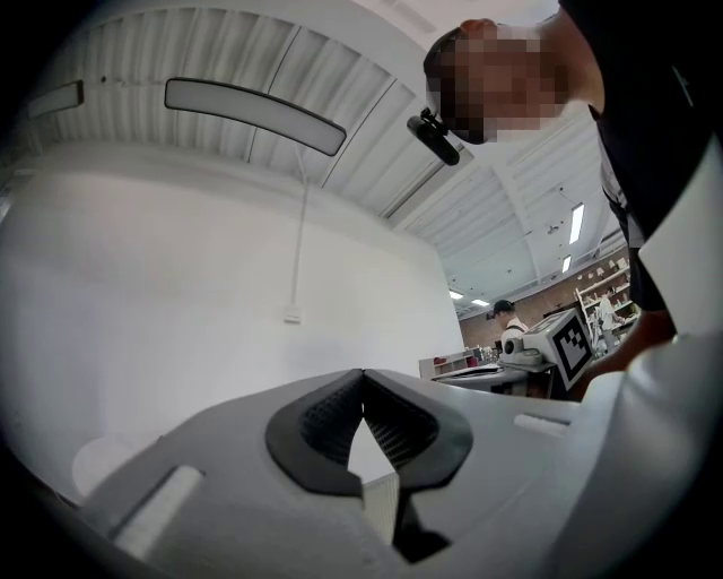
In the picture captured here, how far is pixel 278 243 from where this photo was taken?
1101 millimetres

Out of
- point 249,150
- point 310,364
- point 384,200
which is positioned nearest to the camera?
point 310,364

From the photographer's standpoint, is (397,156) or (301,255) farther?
(397,156)

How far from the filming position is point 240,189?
107.2cm

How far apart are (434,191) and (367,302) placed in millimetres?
1374

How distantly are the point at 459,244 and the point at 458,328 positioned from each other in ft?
4.892

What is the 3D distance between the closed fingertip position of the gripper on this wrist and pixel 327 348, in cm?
97.5

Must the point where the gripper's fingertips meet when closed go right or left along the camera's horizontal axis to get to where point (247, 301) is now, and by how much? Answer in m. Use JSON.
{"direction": "left", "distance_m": 0.644}

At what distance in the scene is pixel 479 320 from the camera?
233.75 inches

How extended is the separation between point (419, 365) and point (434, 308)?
775 mm

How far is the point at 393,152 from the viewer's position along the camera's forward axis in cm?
133.8

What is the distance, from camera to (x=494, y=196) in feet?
5.740

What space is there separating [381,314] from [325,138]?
1355 mm

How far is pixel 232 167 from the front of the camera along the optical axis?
1089 mm

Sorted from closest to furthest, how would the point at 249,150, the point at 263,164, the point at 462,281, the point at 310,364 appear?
the point at 310,364
the point at 249,150
the point at 263,164
the point at 462,281

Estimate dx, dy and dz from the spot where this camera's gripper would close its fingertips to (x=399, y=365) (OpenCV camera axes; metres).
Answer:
(0.290, 0.572, 1.155)

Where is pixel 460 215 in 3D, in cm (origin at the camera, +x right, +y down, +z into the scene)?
(138.0, -100.7, 208.8)

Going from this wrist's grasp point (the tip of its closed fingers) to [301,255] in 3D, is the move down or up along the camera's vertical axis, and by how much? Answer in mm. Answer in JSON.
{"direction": "up", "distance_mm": 286}

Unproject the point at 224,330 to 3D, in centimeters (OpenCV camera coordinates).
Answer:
(-70.1, 22.3, 71.6)

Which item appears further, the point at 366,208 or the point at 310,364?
the point at 366,208

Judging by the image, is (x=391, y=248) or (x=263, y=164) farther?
(x=391, y=248)

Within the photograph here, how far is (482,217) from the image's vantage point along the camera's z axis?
6.946ft

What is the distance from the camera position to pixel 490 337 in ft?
17.956

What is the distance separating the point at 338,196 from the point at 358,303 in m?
1.239

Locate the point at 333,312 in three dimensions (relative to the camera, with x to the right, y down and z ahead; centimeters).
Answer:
(-19.0, 17.3, 113.8)

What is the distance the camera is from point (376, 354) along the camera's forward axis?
119.1 centimetres

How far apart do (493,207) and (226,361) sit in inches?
125.59
